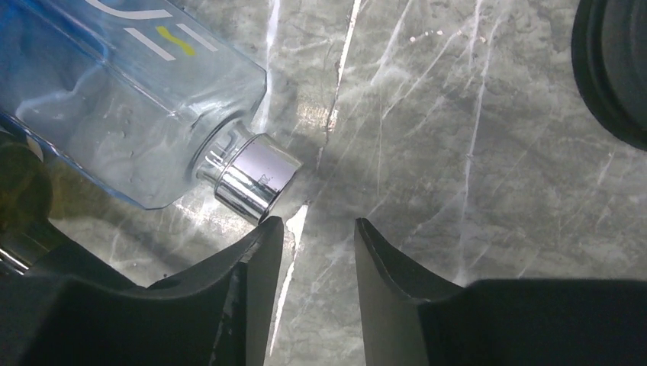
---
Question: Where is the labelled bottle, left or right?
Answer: left

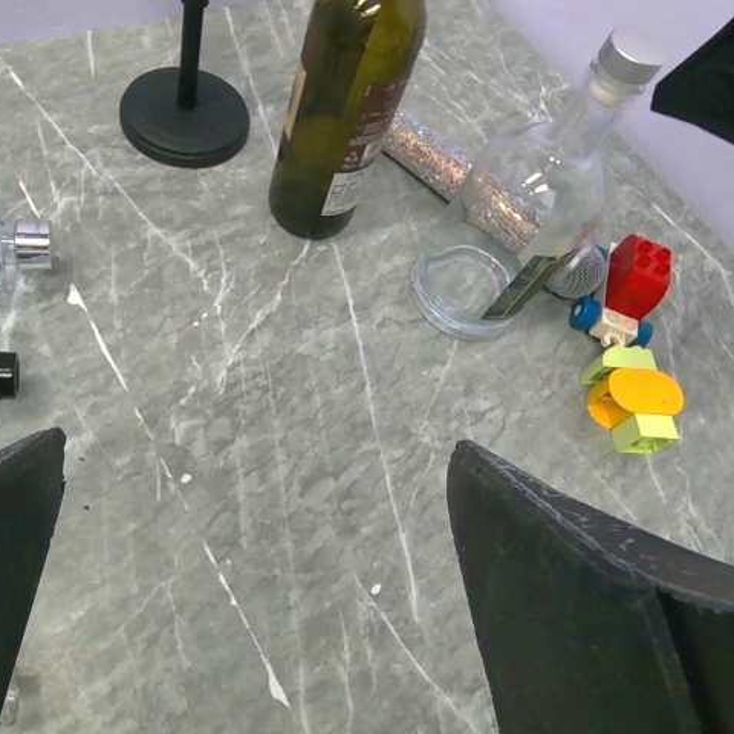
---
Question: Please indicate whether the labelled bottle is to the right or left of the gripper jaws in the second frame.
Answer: right

